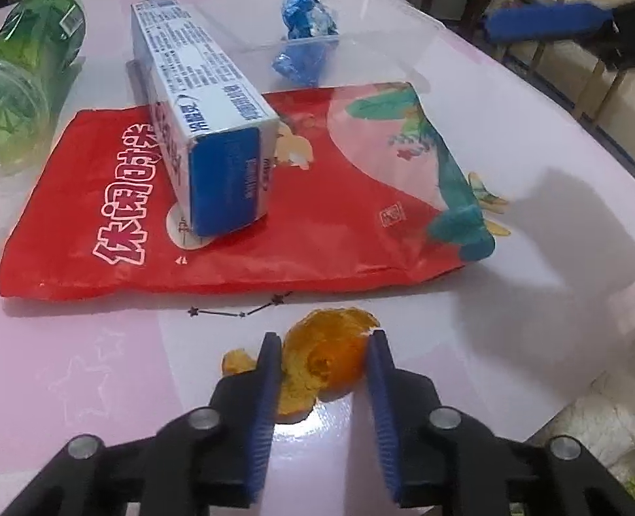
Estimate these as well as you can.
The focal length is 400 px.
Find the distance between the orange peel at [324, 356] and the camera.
0.126 meters
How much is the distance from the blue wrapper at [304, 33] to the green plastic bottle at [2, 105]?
0.183 meters
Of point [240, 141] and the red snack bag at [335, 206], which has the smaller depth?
Point [240, 141]
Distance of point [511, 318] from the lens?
0.158 meters
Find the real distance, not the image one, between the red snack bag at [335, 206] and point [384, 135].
0.054 meters
